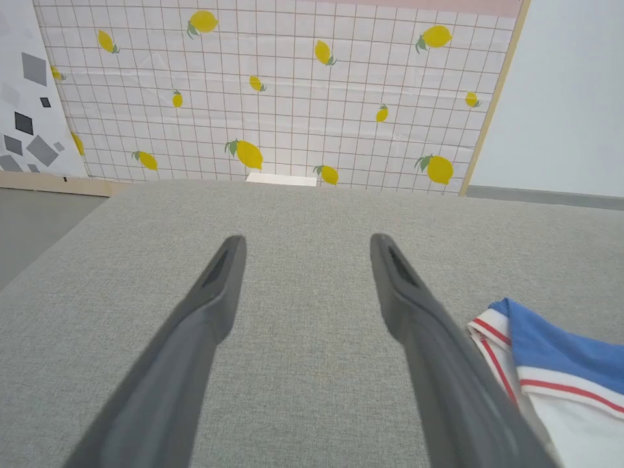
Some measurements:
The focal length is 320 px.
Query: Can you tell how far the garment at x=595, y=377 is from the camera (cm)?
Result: ~23.2 centimetres.
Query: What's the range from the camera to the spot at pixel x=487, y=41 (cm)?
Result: ~73.3 centimetres.
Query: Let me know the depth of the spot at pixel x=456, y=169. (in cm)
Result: ~91.7 centimetres.
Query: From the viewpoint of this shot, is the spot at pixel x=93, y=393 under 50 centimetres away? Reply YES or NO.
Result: YES.
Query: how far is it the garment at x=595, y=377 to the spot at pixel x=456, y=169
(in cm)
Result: ~77.1 centimetres.
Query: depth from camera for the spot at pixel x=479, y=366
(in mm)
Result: ~66 millimetres.
